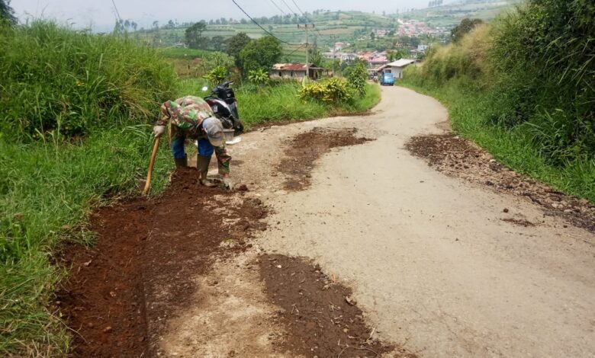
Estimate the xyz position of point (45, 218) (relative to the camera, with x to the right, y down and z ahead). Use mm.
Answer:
(-2093, 332, 3322)

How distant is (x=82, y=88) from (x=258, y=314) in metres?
4.49

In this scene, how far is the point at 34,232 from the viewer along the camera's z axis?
3.10 meters

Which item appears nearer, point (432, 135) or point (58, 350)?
point (58, 350)

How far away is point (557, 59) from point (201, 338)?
25.8 ft

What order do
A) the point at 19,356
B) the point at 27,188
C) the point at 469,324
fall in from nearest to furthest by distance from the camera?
1. the point at 19,356
2. the point at 469,324
3. the point at 27,188

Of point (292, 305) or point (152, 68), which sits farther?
point (152, 68)

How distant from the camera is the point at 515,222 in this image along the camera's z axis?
443 centimetres

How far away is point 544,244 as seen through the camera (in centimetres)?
390

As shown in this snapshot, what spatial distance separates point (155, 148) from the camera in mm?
4770

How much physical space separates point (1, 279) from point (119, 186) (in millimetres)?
2219

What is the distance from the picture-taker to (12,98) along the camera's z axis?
5172mm

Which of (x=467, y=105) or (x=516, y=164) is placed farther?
(x=467, y=105)

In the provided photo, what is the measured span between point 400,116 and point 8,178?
1141cm

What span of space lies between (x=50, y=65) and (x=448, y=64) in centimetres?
2475

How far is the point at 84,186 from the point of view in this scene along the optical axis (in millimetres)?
4262

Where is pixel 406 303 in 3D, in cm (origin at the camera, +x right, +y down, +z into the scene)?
(79, 91, 293)

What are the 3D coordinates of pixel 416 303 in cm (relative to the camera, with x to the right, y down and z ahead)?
(87, 91, 293)

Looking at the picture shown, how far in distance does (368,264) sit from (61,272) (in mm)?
2411

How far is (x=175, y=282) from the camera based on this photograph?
10.1 feet

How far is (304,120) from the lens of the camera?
11.2 meters

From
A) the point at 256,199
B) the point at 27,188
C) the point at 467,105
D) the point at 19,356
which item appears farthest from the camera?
the point at 467,105

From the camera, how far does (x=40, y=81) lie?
5441 mm
